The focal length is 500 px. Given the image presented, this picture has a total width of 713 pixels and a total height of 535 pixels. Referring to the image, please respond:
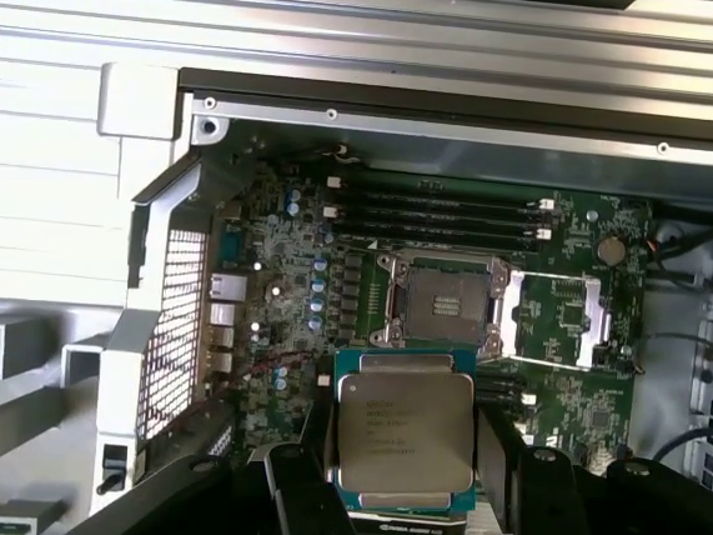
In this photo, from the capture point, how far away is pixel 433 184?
1.140 feet

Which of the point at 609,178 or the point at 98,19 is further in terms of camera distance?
the point at 98,19

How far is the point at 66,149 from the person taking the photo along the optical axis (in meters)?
0.376

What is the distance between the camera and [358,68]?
1.207 feet

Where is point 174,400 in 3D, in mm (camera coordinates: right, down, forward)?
(-105, 76, 285)

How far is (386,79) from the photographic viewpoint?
36.7cm

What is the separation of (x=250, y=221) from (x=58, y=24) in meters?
0.214

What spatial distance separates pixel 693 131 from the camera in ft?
0.651

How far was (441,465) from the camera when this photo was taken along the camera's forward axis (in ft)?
0.510

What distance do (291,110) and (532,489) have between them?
0.536 feet

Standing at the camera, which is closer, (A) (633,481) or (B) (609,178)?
(A) (633,481)

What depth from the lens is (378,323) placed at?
13.84 inches

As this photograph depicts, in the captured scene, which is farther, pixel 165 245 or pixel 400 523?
pixel 400 523

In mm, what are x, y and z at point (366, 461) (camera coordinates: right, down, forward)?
(3, 62, 157)

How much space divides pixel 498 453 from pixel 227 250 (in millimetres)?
259

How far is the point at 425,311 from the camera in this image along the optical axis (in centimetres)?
34.9

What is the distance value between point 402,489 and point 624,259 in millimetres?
275

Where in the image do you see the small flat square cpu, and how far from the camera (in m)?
(405, 433), 0.156 m
